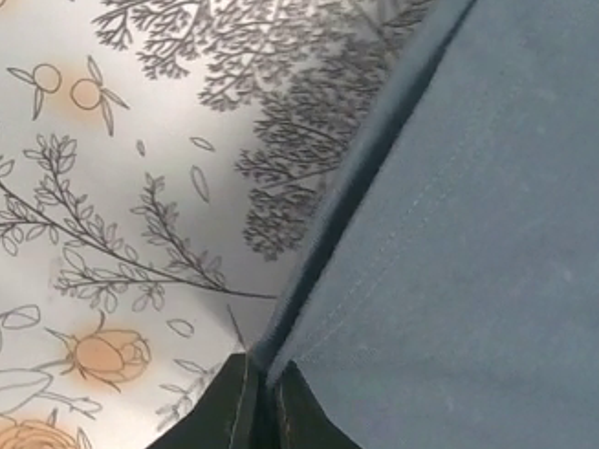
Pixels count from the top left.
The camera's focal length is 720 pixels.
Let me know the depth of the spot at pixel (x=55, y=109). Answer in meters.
About 0.162 meters.
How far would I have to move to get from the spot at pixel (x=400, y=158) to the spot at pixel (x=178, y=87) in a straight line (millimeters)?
56 millimeters
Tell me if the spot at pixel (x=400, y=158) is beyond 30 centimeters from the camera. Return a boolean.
false
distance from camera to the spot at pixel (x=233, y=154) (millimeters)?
Looks like 174 millimeters.
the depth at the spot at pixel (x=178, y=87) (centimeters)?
Around 16.6 centimeters.
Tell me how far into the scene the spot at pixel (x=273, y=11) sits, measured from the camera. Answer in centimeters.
Maybe 16.5 centimeters.
